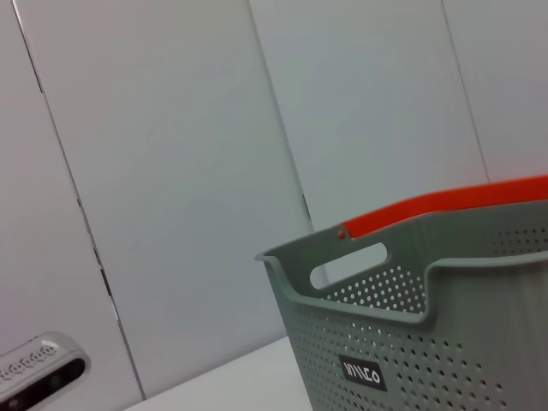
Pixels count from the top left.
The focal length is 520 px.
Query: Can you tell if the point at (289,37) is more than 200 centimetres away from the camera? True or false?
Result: False.
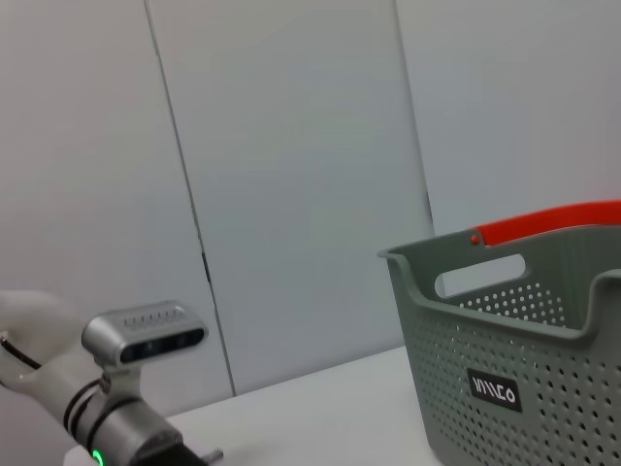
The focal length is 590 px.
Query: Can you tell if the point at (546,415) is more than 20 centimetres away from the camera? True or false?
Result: True.
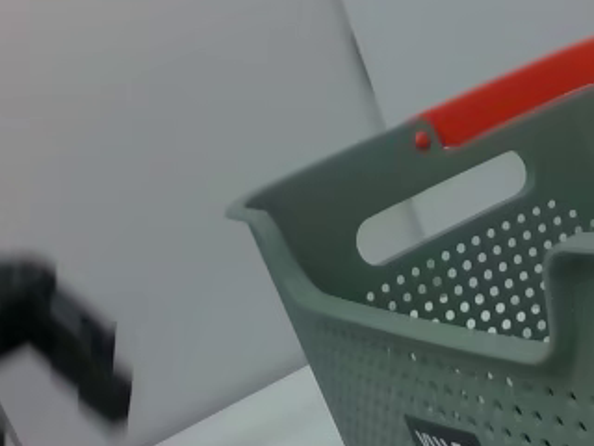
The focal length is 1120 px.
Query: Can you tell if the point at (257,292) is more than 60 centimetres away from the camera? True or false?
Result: True.
